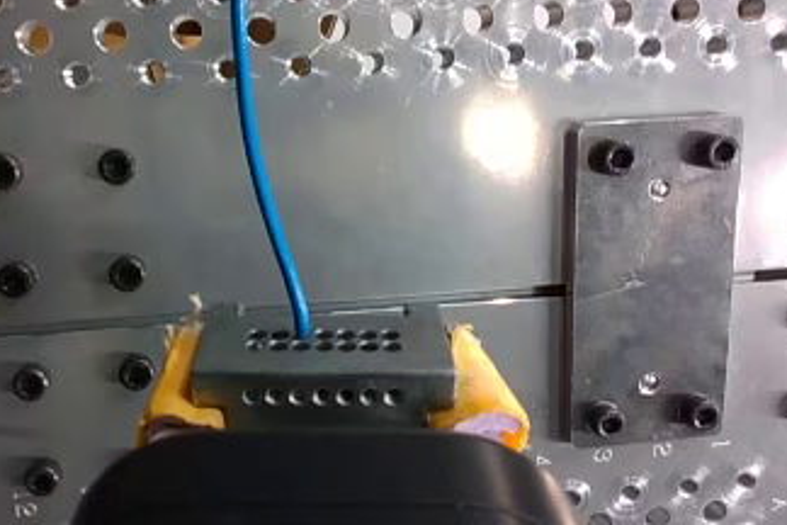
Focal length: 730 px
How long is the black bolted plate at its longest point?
3.9 inches.
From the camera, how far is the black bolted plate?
8.6 inches.
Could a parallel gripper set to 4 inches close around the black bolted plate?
Yes.
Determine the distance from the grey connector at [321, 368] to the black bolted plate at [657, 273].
5.8 inches.
